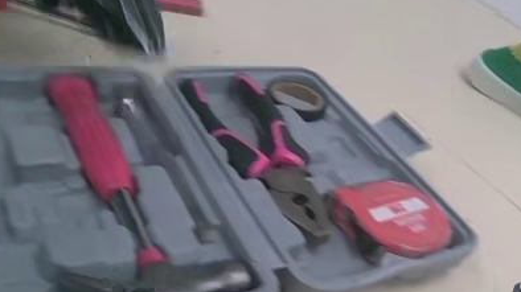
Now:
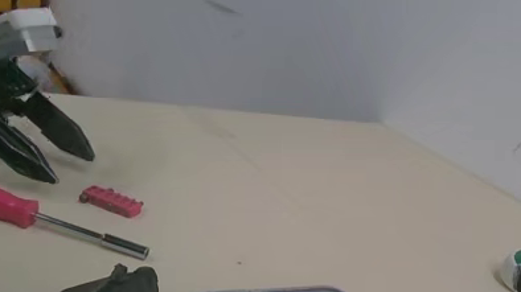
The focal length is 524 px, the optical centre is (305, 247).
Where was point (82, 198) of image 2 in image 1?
out of view
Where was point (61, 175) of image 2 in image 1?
out of view
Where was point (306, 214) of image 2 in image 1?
[280, 11]
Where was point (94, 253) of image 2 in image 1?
[74, 34]
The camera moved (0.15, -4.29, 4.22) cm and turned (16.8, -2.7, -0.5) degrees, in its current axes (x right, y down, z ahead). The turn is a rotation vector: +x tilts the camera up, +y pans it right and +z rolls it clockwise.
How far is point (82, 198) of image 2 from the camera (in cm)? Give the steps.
Match in image 1: out of view, so can't triangulate
Estimated depth ≈ 41.8 cm
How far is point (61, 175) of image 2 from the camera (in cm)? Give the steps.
Match in image 1: out of view, so can't triangulate
Estimated depth ≈ 45.0 cm
